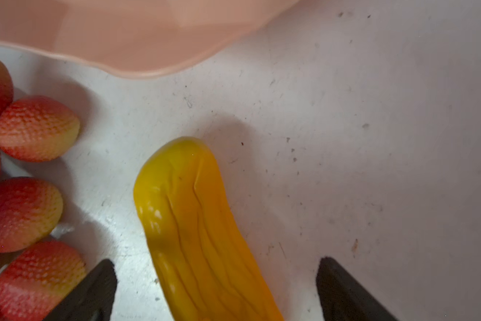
Going straight to the strawberry-shaped fruit seen at x=38, y=279 from the wrinkled yellow-orange gourd fruit seen at x=225, y=313, does the wrist move toward the image's right or left side?
Answer: left
If you widened the canvas to add room next to the strawberry-shaped fruit seen at x=38, y=279 on the side away from the wrinkled yellow-orange gourd fruit seen at x=225, y=313, which edge would you extend, right or left?
Answer: left
